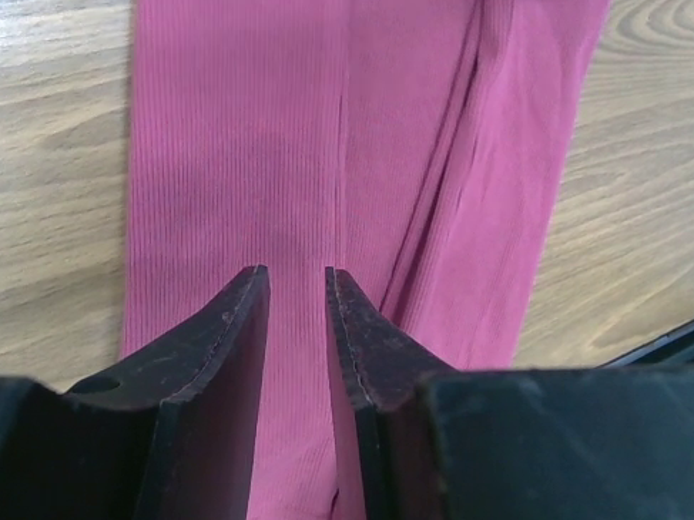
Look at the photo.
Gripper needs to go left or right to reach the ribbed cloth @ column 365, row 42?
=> It's right for the ribbed cloth @ column 365, row 42.
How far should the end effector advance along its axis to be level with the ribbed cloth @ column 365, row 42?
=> 3.8 in from the fingertips.
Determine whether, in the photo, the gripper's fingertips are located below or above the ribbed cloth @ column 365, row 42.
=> In the photo, the gripper's fingertips are below the ribbed cloth @ column 365, row 42.
